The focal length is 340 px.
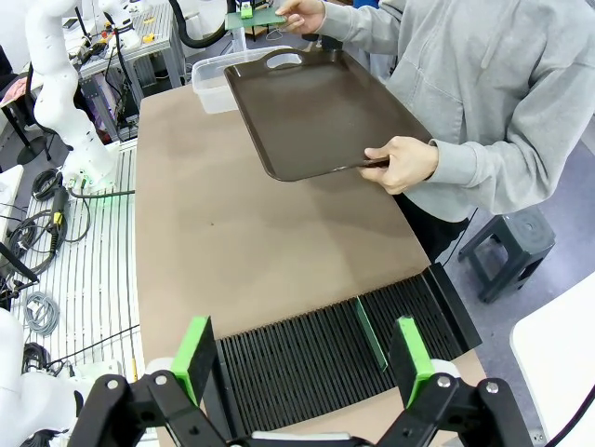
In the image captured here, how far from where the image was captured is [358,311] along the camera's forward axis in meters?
0.559

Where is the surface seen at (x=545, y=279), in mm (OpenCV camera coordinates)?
(1418, 278, 1514)

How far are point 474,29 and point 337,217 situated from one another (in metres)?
0.472

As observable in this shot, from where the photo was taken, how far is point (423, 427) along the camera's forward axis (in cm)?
7.4

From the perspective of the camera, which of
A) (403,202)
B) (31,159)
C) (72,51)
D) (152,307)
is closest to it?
(152,307)

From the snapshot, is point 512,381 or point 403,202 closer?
point 403,202

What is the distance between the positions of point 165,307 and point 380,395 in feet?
1.426

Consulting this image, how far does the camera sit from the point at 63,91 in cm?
69.7

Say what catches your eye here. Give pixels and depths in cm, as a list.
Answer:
- rack (280, 373): 52.3 cm

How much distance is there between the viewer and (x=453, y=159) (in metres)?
0.473

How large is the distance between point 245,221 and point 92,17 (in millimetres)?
2507

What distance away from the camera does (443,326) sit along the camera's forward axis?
553mm

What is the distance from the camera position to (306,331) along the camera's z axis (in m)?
0.563

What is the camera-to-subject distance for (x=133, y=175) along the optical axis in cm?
99.1

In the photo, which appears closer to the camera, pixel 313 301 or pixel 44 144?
pixel 313 301

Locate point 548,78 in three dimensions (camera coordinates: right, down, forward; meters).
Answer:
(0.391, -0.236, 0.370)

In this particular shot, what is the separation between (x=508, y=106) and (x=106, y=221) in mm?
1061

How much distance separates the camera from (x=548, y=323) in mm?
552
